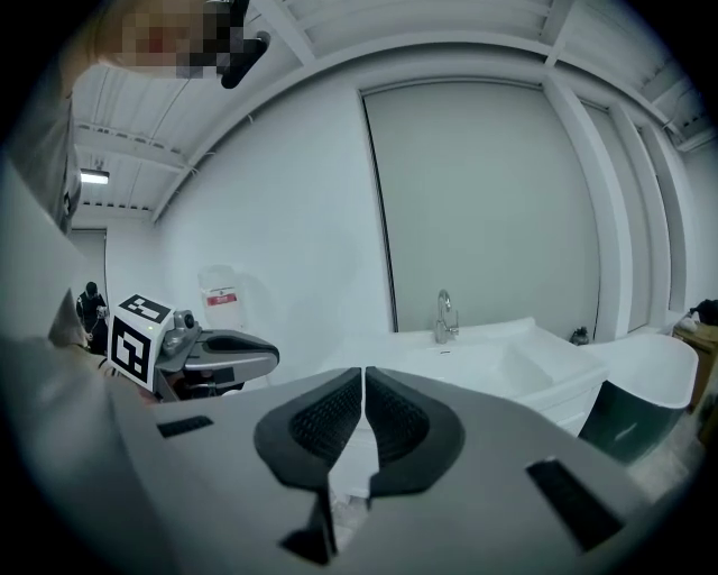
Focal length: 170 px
1. The spot at <399, 145>: how much farther than the spot at <224, 363>, in metres? Reply in plain English.
Depth-wise, the spot at <399, 145> exceeds the spot at <224, 363> by 0.733 meters.
2. Does the basin at <494, 357> appear deeper in the image than the spot at <301, 209>?
no
3. Quick one: depth of the spot at <461, 340>, in metres? Reply in plain English.
As far as I can tell, the spot at <461, 340> is 0.697 meters from the camera.
4. Estimate how far from the lens the spot at <508, 368> is. In metres, please. Reply in plain English.
From where the picture was taken, the spot at <508, 368> is about 0.537 meters away.
5. How far apart, point to point, are the basin at <494, 357> and the spot at <461, 340>, in metres? Reply in plain English.
A straight line from the basin at <494, 357> to the spot at <461, 340> would be 0.168 meters long.
6. How far away does the spot at <230, 357> sit from the point where this was shot, in metres? Reply in plain English.
The range from the camera to the spot at <230, 357> is 0.147 meters.
